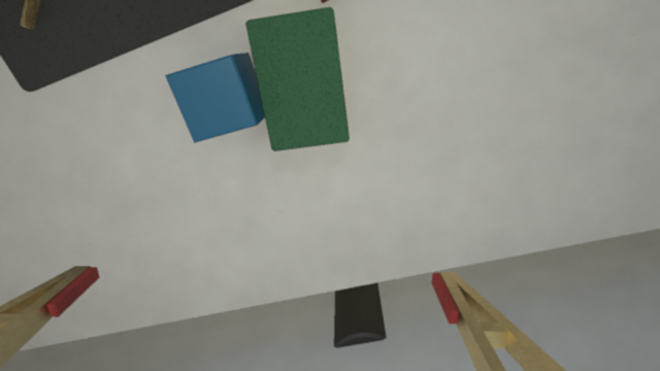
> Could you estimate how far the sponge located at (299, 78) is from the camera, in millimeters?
The sponge located at (299, 78) sits about 307mm away.
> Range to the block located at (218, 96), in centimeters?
It's about 28.7cm away.
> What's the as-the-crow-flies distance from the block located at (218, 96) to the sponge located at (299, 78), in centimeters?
Best guess: 7.0cm.
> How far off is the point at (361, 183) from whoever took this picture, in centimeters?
I'd estimate 37.4cm.
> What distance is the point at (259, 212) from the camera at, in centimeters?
About 39.0cm from the camera.
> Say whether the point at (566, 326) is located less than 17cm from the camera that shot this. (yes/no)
no
